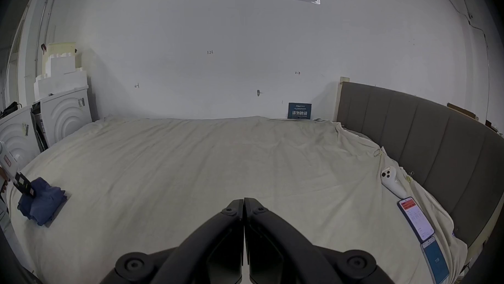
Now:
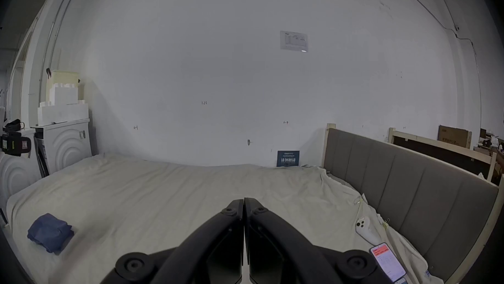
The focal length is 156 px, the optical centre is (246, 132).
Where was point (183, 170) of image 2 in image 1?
[188, 123]
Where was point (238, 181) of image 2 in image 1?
[248, 130]
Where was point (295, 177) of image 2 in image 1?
[309, 128]
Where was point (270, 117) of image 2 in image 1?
[281, 67]
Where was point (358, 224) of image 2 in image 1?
[384, 174]
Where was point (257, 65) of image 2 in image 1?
[267, 13]
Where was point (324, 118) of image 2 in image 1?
[337, 72]
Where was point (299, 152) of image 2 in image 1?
[311, 105]
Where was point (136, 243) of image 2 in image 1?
[134, 199]
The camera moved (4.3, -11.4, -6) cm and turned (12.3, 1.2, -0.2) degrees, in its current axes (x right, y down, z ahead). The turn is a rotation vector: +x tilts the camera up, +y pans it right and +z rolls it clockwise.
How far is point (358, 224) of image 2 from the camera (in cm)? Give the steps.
In image 1: (384, 174)
Lens distortion: too large to triangulate
Depth ≈ 40.8 cm
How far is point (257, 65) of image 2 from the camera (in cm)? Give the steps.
In image 1: (267, 13)
Lens distortion: too large to triangulate
Depth ≈ 108.2 cm
